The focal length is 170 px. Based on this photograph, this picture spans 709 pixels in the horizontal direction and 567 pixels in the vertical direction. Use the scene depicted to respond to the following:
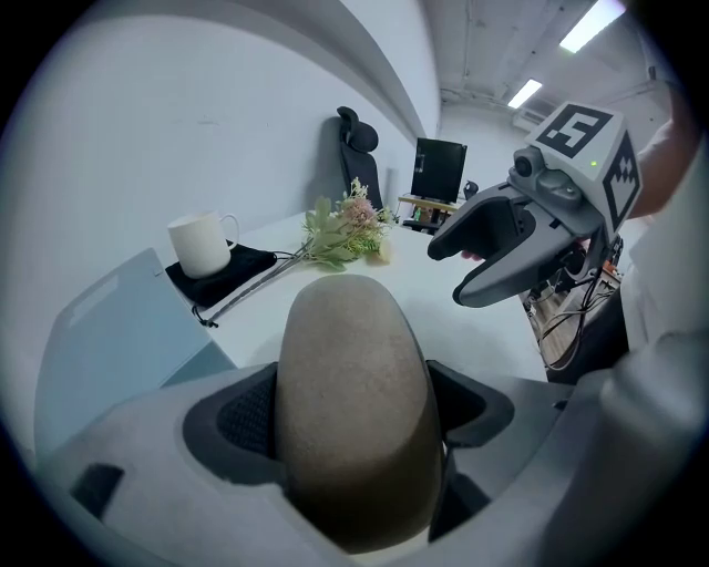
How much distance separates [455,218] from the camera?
0.160 metres

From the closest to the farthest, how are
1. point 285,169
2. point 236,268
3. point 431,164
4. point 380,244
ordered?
point 236,268
point 380,244
point 285,169
point 431,164

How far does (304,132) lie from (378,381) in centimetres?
71.1

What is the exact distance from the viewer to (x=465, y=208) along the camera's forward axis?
153 millimetres

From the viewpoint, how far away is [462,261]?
12.98 inches

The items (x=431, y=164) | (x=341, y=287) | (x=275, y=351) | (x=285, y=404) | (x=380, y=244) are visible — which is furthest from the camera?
(x=431, y=164)

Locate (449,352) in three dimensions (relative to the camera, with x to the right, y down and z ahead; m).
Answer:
(0.099, 0.073, 0.155)

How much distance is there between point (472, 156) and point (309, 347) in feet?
12.577

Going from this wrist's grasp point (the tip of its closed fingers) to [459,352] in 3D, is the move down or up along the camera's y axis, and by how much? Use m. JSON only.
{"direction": "down", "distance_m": 0.021}

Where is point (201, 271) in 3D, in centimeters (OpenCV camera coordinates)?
(-24.0, -1.8, 20.6)

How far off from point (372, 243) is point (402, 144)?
175.6 centimetres

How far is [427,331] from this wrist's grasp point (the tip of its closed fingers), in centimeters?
10.1

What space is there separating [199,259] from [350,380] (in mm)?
281

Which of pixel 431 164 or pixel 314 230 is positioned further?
pixel 431 164

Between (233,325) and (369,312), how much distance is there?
6.65 inches

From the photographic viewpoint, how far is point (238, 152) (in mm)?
308

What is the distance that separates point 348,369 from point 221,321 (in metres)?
0.186

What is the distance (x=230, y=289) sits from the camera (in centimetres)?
20.8

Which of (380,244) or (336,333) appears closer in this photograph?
(336,333)

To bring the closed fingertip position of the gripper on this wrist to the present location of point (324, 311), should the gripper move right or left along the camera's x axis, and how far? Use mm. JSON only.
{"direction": "left", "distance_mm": 24}

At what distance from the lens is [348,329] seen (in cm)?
7.8

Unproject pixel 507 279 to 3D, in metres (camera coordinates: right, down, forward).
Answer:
(0.103, -0.002, 0.090)

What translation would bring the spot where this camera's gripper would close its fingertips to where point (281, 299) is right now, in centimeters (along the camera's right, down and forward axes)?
(-10.2, -3.2, 9.6)

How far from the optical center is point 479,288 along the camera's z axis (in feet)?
0.342

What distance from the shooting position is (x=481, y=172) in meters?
2.245

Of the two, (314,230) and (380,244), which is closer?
(314,230)

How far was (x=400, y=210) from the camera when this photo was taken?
5.576ft
